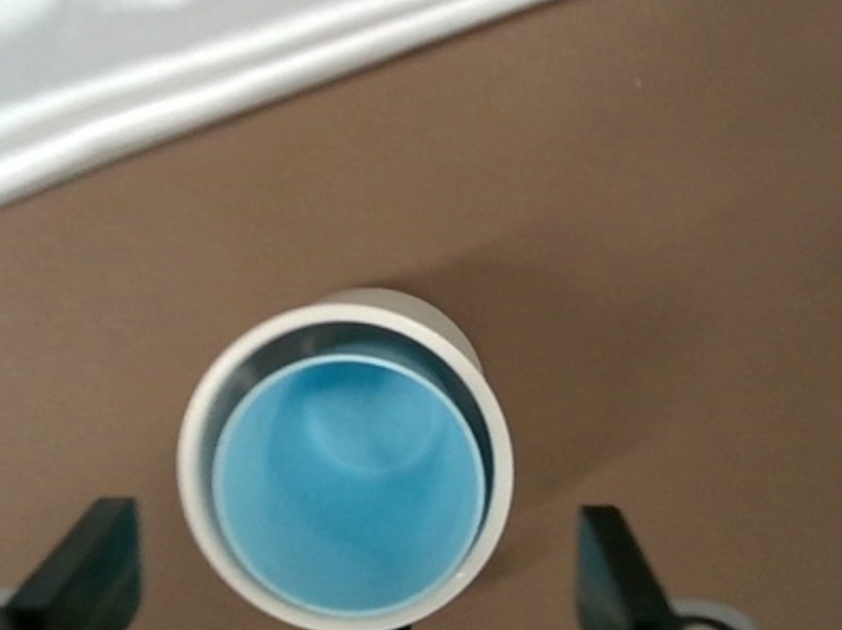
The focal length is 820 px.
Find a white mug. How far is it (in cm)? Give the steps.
Pixel: (195, 464)
Edges: (271, 319), (420, 618)
Apparent span = √((420 − 271)² + (618 − 319)²) = 334 px
Actual span ≈ 9.1 cm
Distance = focal length × actual span ÷ apparent span = 820 × 9.1 ÷ 334 = 22.3 cm
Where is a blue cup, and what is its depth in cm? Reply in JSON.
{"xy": [348, 489], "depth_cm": 28.0}
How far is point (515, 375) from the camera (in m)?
0.306
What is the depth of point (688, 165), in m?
0.299
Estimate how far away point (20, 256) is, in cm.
31.6
